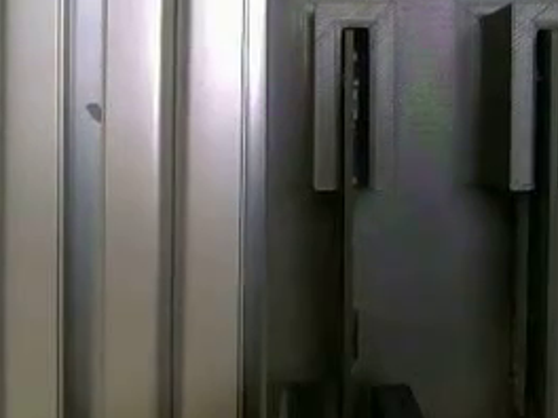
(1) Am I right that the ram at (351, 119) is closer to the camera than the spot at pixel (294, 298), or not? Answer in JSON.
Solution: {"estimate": true}
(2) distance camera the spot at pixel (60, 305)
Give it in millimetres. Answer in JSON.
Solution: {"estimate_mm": 188}
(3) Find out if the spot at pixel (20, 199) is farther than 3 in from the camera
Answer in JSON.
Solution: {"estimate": true}
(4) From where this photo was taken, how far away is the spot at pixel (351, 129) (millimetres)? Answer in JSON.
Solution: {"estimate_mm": 152}
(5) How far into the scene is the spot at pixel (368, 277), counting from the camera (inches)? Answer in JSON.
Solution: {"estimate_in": 7.0}
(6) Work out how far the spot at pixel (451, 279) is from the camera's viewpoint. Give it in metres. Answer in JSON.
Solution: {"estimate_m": 0.177}
